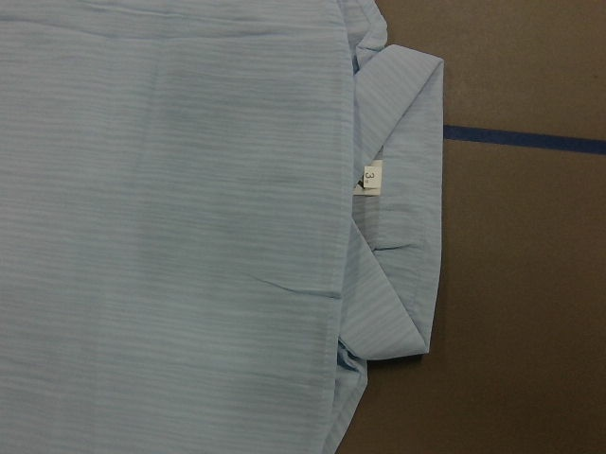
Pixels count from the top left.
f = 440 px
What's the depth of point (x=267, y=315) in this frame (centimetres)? It's about 28.4 centimetres away.
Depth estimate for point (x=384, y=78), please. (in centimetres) Depth: 30.7 centimetres.
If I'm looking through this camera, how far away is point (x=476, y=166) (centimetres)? About 29.7 centimetres.
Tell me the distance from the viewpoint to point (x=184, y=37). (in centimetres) Looks like 32.5 centimetres.
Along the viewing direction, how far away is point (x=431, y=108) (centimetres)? Looks like 30.3 centimetres.
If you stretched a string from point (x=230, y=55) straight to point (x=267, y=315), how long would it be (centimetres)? It's about 18.9 centimetres.
